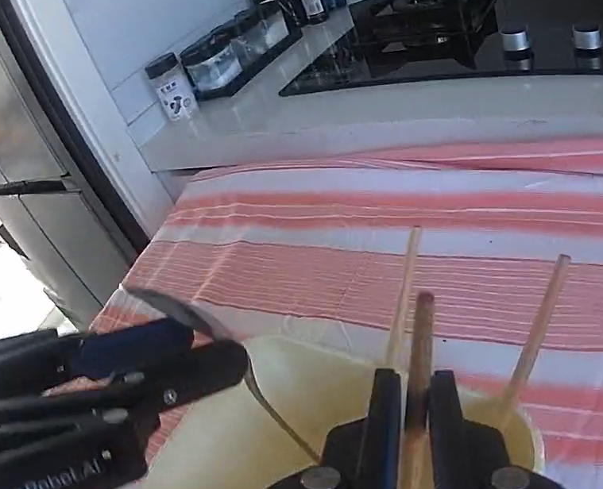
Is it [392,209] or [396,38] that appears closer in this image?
[392,209]

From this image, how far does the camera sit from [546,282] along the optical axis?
0.333 metres

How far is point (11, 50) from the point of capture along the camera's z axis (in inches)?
24.64

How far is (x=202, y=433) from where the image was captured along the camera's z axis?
0.726 ft

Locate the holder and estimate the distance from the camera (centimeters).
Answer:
(519,436), 14.8 centimeters

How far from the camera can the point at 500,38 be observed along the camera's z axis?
1.848 ft

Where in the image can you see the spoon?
[194, 317]

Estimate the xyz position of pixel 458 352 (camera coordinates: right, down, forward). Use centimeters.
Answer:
(10.8, 7.6, 32.4)

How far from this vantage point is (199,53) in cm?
74.5

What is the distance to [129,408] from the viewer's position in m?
0.132

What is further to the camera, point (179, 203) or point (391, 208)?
point (179, 203)

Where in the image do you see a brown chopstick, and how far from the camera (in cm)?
(422, 340), 13.0 cm

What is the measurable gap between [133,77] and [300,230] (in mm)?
454

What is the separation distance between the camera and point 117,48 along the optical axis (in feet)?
2.334

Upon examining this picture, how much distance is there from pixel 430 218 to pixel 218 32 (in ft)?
1.773

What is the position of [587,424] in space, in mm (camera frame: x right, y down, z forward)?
(168, 111, 243)

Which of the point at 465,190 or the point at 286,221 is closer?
the point at 465,190

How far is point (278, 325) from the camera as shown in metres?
0.418

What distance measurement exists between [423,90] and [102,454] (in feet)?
1.684

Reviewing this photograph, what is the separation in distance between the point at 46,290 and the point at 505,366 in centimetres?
203.1
